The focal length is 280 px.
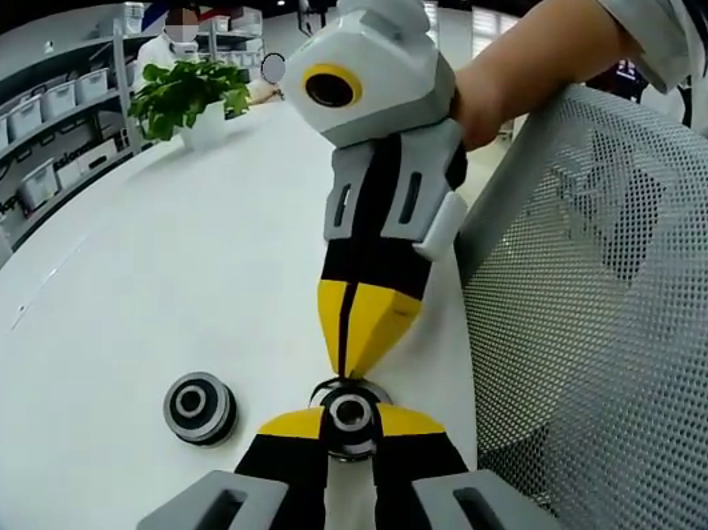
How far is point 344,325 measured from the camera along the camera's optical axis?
13.1 cm

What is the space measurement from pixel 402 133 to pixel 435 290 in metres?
0.12

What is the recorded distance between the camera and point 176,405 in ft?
0.39

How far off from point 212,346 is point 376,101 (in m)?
0.18

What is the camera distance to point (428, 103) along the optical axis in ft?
0.35

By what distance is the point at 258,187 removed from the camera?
37.9cm

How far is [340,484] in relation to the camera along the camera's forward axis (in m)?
0.11

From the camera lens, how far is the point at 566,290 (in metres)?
0.14

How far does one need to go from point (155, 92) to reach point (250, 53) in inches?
141.92

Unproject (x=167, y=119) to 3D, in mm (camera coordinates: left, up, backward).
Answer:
(497, 394, -557)

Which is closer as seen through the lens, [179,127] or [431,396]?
[431,396]

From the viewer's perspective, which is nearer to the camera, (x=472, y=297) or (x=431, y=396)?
(x=431, y=396)

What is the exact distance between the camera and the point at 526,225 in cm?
19.3

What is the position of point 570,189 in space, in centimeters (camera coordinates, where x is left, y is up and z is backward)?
(-15.2, 5.6, -15.2)

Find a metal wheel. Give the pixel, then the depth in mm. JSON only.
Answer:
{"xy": [351, 412], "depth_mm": 123}

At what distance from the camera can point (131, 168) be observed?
28.01 inches

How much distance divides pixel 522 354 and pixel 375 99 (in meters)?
0.17

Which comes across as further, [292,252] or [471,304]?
[292,252]
